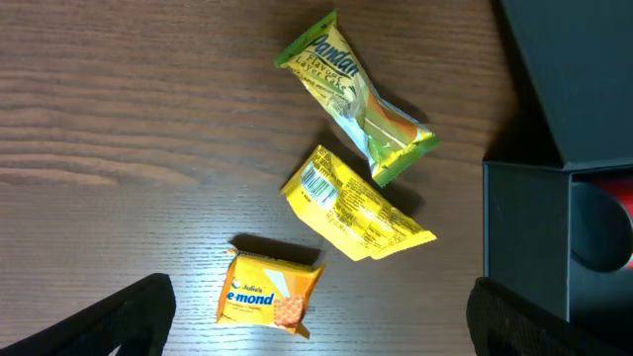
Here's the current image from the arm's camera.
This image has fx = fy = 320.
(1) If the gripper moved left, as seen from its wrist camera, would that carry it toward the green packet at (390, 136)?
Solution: no
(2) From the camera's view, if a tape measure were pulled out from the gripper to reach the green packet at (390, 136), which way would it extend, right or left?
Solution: right
